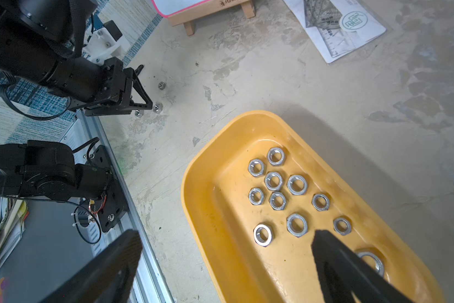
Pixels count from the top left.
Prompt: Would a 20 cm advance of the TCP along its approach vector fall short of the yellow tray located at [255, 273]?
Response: Nope.

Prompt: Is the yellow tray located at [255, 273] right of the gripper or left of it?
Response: In the photo, the yellow tray located at [255, 273] is found to the right of the gripper.

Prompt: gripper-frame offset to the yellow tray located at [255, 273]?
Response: The TCP reaches the yellow tray located at [255, 273] after a tool-frame translation of 3.7 cm to the right, 16.3 cm down and 7.6 cm forward.

